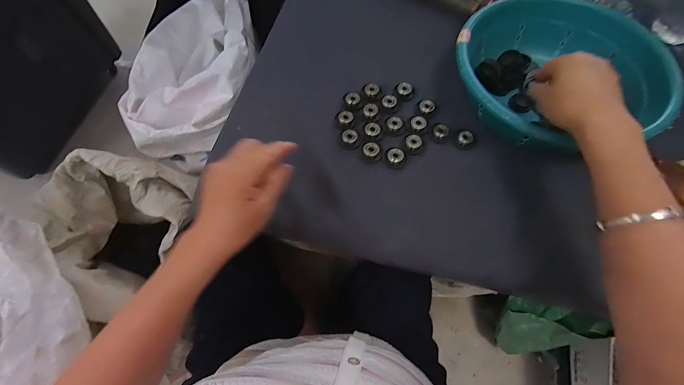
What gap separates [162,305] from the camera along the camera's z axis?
292mm

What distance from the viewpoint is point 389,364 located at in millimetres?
335

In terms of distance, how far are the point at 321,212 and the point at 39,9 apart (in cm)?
106.7

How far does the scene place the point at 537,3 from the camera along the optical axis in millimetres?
468

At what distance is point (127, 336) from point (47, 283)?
0.248 meters

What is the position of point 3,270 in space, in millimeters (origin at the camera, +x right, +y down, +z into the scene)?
(-413, 95, 393)

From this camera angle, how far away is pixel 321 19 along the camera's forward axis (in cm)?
67.6

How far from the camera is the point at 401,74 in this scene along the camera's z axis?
0.732 meters

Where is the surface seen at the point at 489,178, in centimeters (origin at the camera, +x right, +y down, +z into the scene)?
(18.6, -1.7, 40.5)

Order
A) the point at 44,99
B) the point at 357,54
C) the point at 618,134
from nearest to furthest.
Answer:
the point at 618,134
the point at 357,54
the point at 44,99

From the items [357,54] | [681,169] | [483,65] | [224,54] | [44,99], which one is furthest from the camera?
[44,99]

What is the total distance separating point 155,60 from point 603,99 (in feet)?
2.547

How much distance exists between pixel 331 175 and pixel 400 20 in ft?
1.490

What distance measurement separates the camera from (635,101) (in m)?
0.426

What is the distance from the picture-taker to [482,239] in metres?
0.389

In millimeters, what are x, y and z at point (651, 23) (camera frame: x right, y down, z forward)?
(544, -296, 565)

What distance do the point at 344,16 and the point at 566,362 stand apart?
0.887 metres

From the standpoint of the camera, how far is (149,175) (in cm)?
54.5

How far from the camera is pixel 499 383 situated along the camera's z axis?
0.757 m

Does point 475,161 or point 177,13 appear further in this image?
point 177,13

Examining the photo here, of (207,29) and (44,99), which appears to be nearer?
(207,29)

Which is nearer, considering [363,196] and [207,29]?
[363,196]

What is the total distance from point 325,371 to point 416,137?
307 mm
